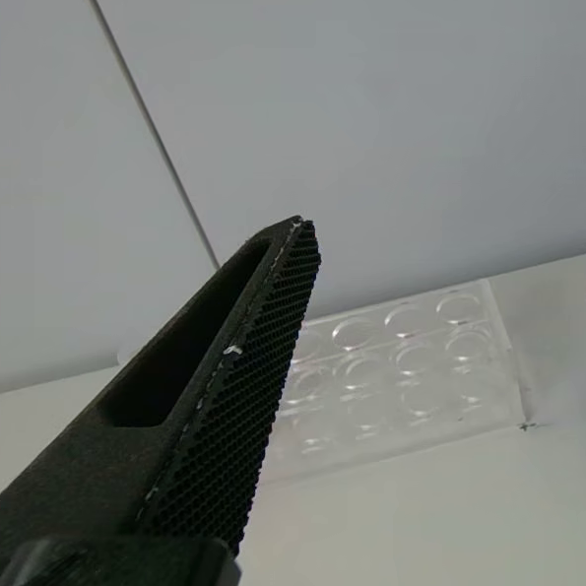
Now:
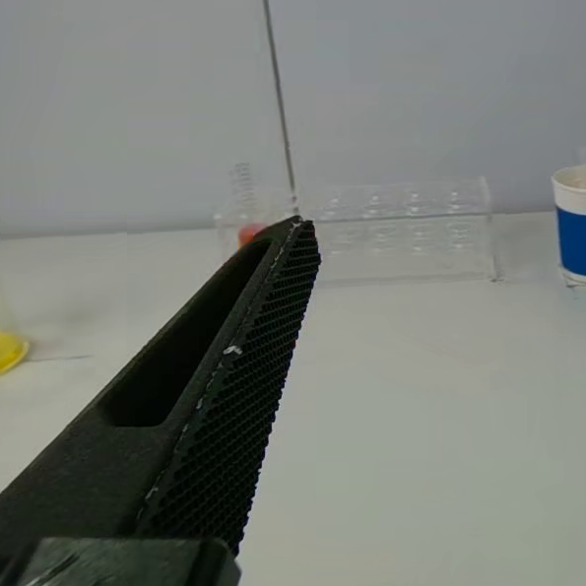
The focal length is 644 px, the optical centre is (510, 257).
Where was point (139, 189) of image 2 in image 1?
[21, 337]
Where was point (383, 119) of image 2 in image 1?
[327, 192]
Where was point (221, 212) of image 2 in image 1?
hidden
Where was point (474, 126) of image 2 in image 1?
[448, 177]
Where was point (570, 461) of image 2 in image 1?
out of view
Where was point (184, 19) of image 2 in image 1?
[7, 117]
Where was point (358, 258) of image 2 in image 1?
[340, 429]
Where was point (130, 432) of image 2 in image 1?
on the gripper
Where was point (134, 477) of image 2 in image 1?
on the gripper
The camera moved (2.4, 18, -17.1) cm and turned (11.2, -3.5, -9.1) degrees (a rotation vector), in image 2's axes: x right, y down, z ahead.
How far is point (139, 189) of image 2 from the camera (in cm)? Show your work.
Same point in image 1: (21, 337)
Lens distortion: too large to triangulate
Depth ≈ 70.0 cm
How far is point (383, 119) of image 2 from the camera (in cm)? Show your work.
Same point in image 1: (327, 192)
Lens distortion: small
Corrected for the turn = (327, 192) rotated by (-11.2, 3.5, 9.1) degrees = (372, 293)
Shift in y = 293 - 119 = 174 px
Pixels from centre = 293 - 257 = 36 px
Depth = (focal length × move down - pixels from centre × move ahead) / shift = (644 × 18 - 36 × (-17.1)) / 174 = (11592 - (-615.6)) / 174 = 12207.6 / 174 = 70.2 cm
